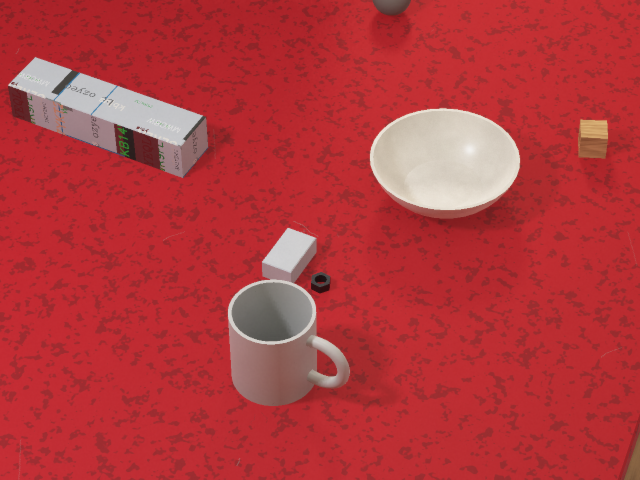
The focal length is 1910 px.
**Question:** For the mug near (283,360) and the block near (592,139), which is farther from the camera?
**Answer:** block

**Question:** Is pixel (44,362) more than 300 centimeters from where the picture was taken? (Y/N)
**Answer:** N.

**Question:** So how far away from us is the bowl near (444,162) in this picture, in cm? Leave out the unit.
**Answer:** 176

**Question:** How far does pixel (418,178) lie from the point of view of this shot, in cm? Leave out the unit.
**Answer:** 175

**Question:** Camera-to-pixel (90,94) range, in cm? Leave out the unit.
**Answer:** 178

